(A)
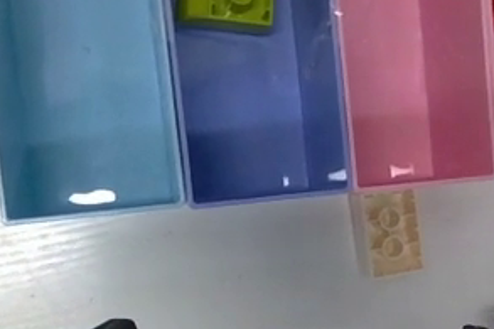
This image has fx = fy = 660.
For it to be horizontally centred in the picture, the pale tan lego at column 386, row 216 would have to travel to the left.
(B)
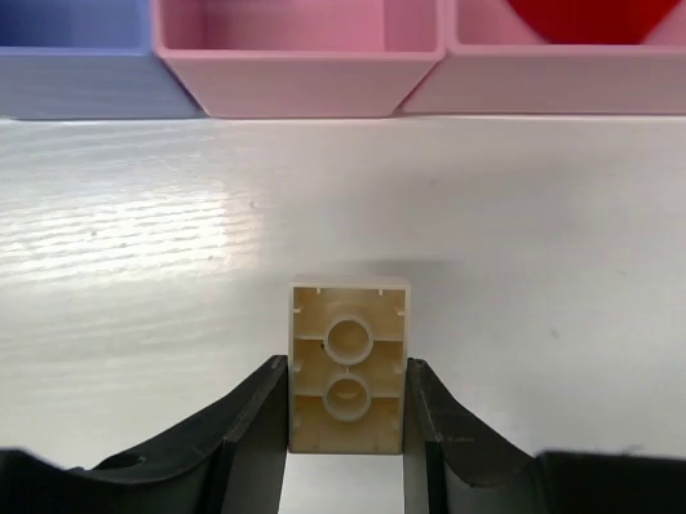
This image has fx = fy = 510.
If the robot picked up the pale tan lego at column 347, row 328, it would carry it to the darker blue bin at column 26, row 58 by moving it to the left in the frame.
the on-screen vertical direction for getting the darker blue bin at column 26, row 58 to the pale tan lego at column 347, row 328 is down
